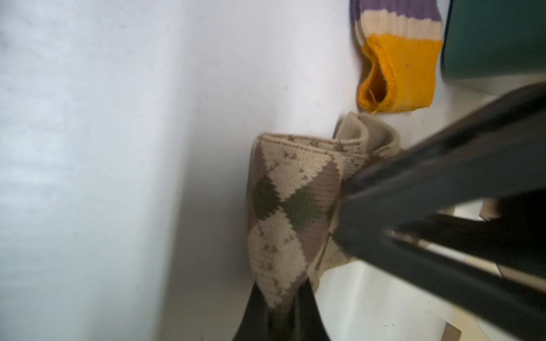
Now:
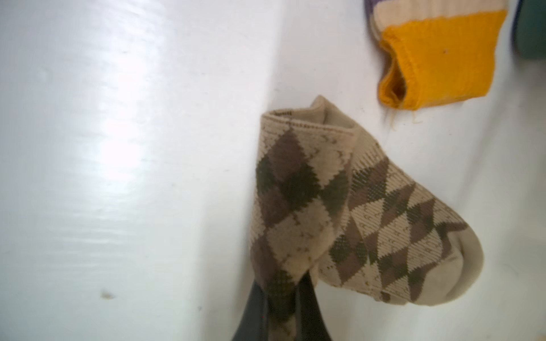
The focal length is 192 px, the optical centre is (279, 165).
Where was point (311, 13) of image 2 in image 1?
[309, 8]
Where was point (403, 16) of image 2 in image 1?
[382, 28]
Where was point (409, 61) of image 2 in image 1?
[388, 67]
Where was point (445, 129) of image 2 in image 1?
[400, 133]
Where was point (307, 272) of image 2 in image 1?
on the gripper
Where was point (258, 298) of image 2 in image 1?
on the gripper
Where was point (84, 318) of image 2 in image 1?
out of view
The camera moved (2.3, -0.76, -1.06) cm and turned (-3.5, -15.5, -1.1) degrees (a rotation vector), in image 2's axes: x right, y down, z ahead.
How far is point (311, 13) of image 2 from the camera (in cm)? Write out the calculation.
Match in image 1: (309, 8)
Lens distortion: small, but non-square pixels can throw off triangulation
Depth: about 8.8 cm
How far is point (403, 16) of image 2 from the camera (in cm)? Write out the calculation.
Match in image 1: (382, 28)
Lens distortion: small, but non-square pixels can throw off triangulation
Depth: about 9.1 cm
